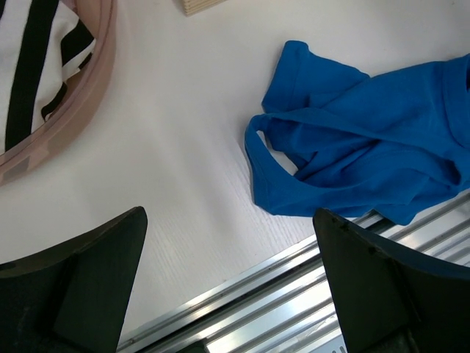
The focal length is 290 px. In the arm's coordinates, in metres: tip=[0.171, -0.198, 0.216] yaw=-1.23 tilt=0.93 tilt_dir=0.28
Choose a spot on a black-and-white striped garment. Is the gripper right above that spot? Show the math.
Black-and-white striped garment: at (46, 44)
Where the gripper would land: (221, 205)
Error right in the picture ≈ -0.171 m
Error up in the picture ≈ 0.154 m
Picture right, in the arm's axes = (cos(yaw), sin(yaw)) = (cos(-1.23), sin(-1.23)) = (0.334, -0.942)
Picture up, in the arm's axes = (-sin(yaw), cos(yaw)) = (0.942, 0.334)
Move = error right * picture right + error up * picture up = -0.171 * (0.334, -0.942) + 0.154 * (0.942, 0.334) = (0.088, 0.213) m
Target = tip + move = (0.171, -0.198) + (0.088, 0.213) = (0.259, 0.015) m
Distance to move = sqrt(0.088^2 + 0.213^2) = 0.230 m
Lined up (within 0.02 m)? 0.230 >= 0.02, so no
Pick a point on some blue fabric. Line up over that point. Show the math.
Blue fabric: at (379, 143)
Where the gripper would land: (221, 205)
Error right in the picture ≈ 0.178 m
Error up in the picture ≈ 0.073 m
Picture right, in the arm's axes = (cos(yaw), sin(yaw)) = (cos(-1.23), sin(-1.23)) = (0.334, -0.942)
Picture up, in the arm's axes = (-sin(yaw), cos(yaw)) = (0.942, 0.334)
Move = error right * picture right + error up * picture up = 0.178 * (0.334, -0.942) + 0.073 * (0.942, 0.334) = (0.128, -0.143) m
Target = tip + move = (0.171, -0.198) + (0.128, -0.143) = (0.299, -0.341) m
Distance to move = sqrt(0.128^2 + (-0.143)^2) = 0.192 m
Lined up before the move (within 0.02 m)? 0.192 >= 0.02, so no
